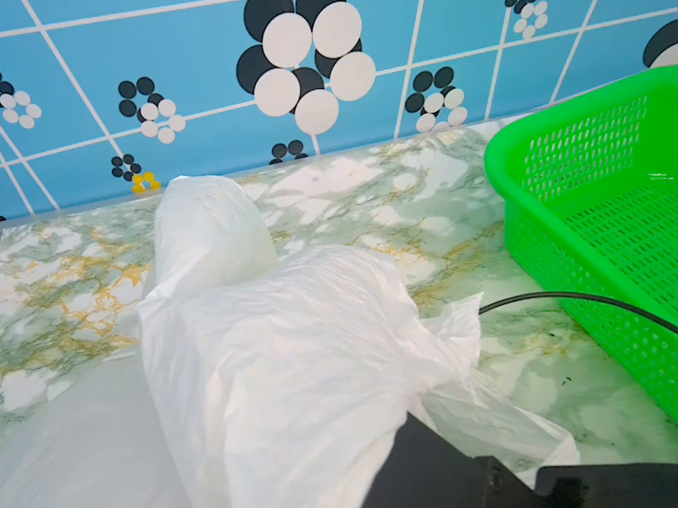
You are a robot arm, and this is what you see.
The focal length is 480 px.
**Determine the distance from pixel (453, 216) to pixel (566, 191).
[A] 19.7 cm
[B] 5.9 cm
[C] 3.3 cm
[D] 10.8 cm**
D

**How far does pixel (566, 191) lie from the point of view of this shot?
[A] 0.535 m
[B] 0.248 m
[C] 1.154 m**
A

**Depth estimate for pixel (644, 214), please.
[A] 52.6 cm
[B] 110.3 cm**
A

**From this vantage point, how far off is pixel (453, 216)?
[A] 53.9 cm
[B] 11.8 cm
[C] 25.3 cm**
A

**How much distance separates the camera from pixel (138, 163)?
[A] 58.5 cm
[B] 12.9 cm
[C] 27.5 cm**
A

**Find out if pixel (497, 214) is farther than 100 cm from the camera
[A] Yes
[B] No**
B

